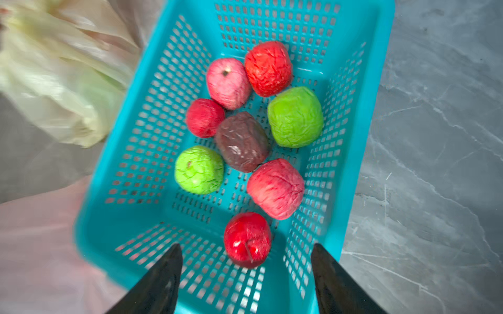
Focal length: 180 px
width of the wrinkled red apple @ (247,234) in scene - 0.058m
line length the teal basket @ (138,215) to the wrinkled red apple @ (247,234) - 0.160m
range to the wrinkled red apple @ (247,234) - 0.205m
